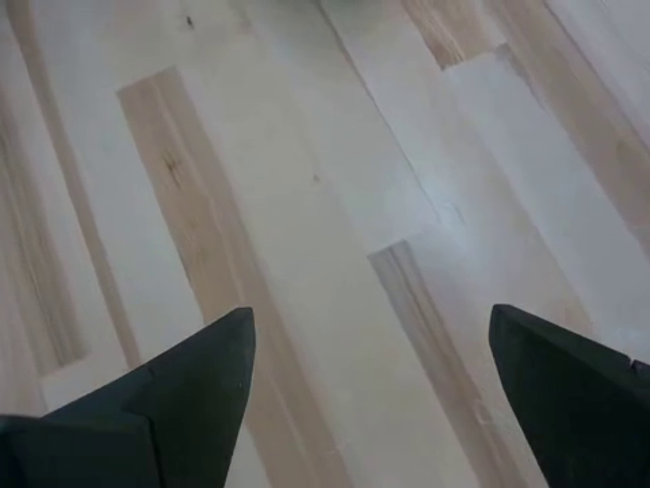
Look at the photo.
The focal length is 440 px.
the point at (577, 171) depth	9.3 in
depth at the point at (53, 408)	8.6 in
the point at (454, 423) camera range	8.3 in
depth of the point at (555, 442)	3.1 in
the point at (64, 166) camera range	9.8 in
the point at (507, 320) depth estimate	3.8 in
est. distance the point at (507, 320) to the point at (577, 171)	7.1 in
